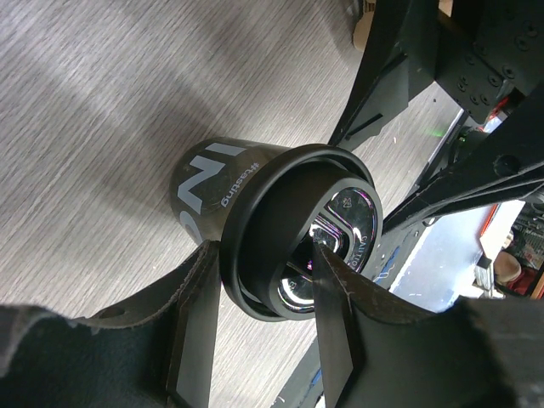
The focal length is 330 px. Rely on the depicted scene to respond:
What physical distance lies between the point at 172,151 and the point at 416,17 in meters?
0.143

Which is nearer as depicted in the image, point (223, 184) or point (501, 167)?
point (501, 167)

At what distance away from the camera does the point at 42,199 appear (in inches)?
6.46

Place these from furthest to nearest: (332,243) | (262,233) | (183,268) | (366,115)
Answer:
(366,115), (332,243), (262,233), (183,268)

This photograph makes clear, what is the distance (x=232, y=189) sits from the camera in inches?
5.81

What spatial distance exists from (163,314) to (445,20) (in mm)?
167

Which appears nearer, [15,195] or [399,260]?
[15,195]

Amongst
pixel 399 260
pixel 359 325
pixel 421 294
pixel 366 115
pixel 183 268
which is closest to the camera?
pixel 359 325

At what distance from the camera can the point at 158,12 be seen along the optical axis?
0.170m

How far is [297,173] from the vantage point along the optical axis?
0.454 feet

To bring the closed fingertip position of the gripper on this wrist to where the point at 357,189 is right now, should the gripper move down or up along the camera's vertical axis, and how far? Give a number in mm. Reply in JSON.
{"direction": "up", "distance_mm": 25}

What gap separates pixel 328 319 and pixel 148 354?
0.165ft

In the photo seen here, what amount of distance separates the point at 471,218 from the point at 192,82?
0.648m

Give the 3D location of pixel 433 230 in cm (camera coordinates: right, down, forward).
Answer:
(26.1, 4.0, 53.8)

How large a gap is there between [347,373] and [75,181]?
16.3cm

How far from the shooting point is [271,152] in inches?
6.04

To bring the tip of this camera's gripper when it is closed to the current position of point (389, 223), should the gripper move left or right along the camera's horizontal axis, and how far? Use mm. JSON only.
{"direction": "right", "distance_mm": 64}

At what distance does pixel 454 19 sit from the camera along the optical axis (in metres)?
0.148

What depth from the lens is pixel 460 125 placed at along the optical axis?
0.461m

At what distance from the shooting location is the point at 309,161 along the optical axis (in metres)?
0.144

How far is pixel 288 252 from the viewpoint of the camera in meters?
0.126

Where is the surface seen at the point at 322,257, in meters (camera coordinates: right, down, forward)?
(0.018, 0.018, 0.118)

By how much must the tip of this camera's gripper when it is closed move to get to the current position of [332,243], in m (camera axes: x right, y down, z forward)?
(0.031, -0.001, 0.002)

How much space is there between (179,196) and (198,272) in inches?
3.57

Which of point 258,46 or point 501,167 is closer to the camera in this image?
point 501,167

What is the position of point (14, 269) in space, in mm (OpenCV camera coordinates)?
(-130, 32, 166)

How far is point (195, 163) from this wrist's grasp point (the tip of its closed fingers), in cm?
6.5
